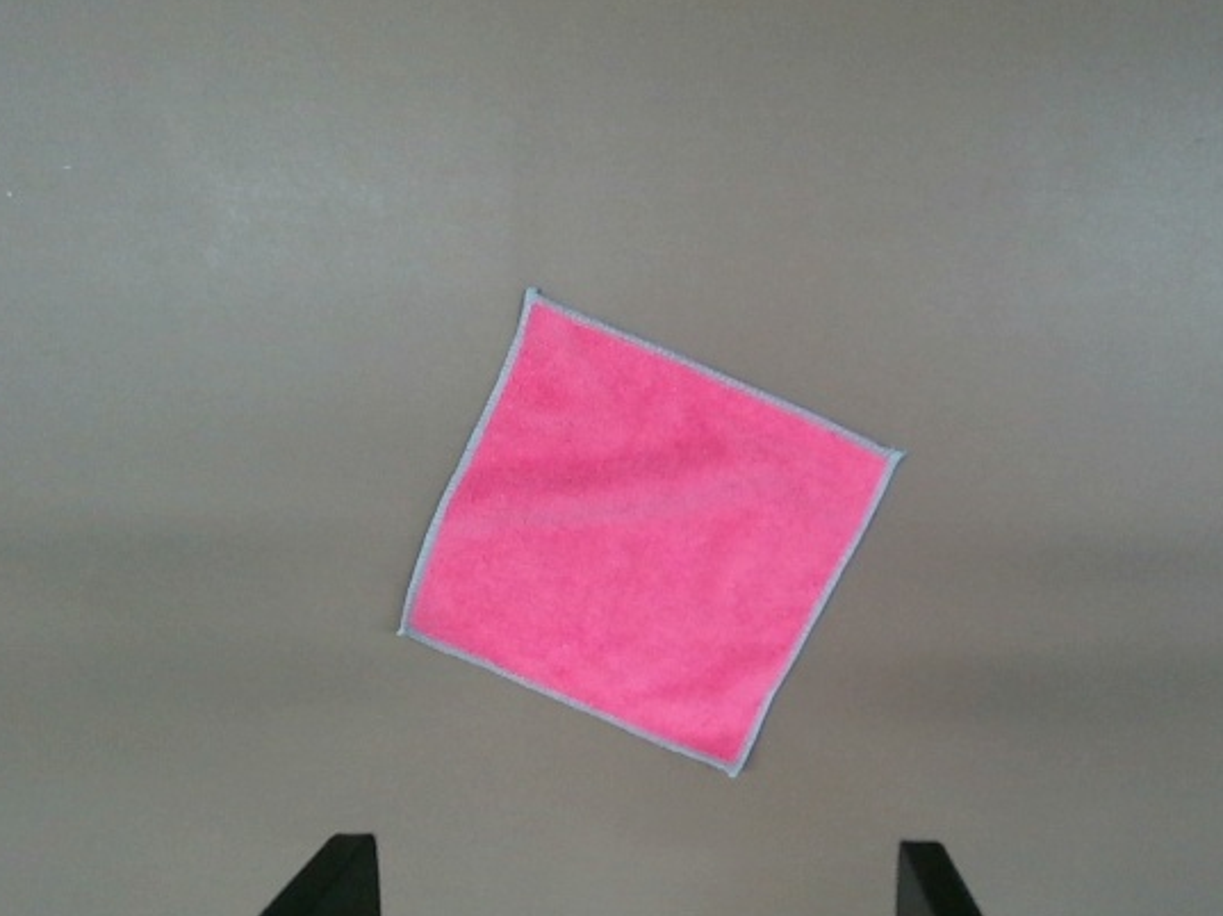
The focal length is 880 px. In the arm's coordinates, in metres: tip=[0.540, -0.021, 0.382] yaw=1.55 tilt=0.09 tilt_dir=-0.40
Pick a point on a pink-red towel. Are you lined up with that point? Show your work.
Pink-red towel: pixel (647, 534)
Where the gripper would land: (700, 511)
Error right in the picture ~ -0.033 m
Error up in the picture ~ -0.015 m
Picture right, in the arm's axes = (cos(yaw), sin(yaw)) = (cos(1.55), sin(1.55)) = (0.021, 1.000)
Picture up, in the arm's axes = (-sin(yaw), cos(yaw)) = (-1.000, 0.021)
Move = error right * picture right + error up * picture up = -0.033 * (0.021, 1.000) + (-0.015) * (-1.000, 0.021) = (0.014, -0.033) m
Goal = tip + move = (0.540, -0.021) + (0.014, -0.033) = (0.554, -0.054) m
Distance to move = sqrt(0.014**2 + (-0.033)**2) = 0.036 m
Lined up (within 0.02 m)? 0.036 >= 0.02, so no
